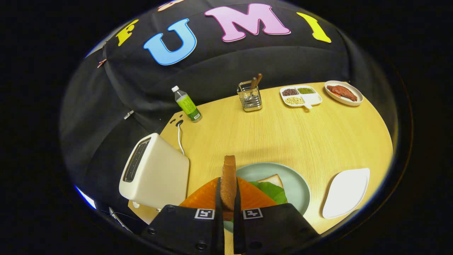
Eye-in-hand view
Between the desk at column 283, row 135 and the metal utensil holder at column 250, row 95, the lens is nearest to the desk.
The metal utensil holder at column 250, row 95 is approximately 3 inches in width.
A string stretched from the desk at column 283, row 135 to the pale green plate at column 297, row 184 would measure 7 inches.
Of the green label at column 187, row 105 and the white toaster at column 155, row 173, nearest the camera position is the white toaster.
